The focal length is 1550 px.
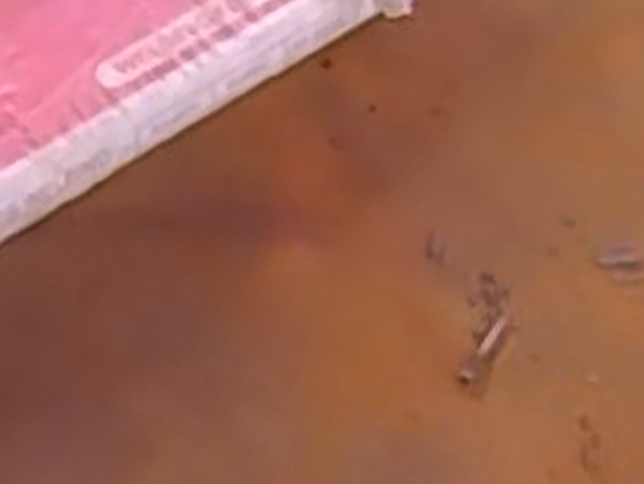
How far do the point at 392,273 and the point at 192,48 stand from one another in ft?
0.325

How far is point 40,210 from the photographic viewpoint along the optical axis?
1.599 ft

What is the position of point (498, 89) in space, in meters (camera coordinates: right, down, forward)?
(0.061, -0.054, 0.551)

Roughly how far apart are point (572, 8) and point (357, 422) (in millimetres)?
174

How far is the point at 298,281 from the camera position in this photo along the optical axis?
510 mm

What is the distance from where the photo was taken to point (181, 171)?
0.515 m

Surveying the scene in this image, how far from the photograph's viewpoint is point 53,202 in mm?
491

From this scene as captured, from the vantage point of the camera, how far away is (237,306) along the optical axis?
0.501 m

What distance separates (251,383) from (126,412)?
4.1 cm

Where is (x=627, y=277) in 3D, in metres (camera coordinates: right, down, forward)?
(0.101, 0.011, 0.529)

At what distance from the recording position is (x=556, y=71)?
55.5 centimetres

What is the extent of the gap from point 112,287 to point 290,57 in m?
0.098

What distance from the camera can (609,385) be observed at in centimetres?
51.2

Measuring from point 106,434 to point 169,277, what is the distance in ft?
0.184

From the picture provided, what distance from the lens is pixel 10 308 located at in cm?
48.7

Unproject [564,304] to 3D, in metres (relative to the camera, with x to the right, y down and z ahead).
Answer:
(0.079, 0.020, 0.523)

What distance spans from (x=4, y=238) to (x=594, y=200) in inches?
7.80

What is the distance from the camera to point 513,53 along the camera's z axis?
55.6cm
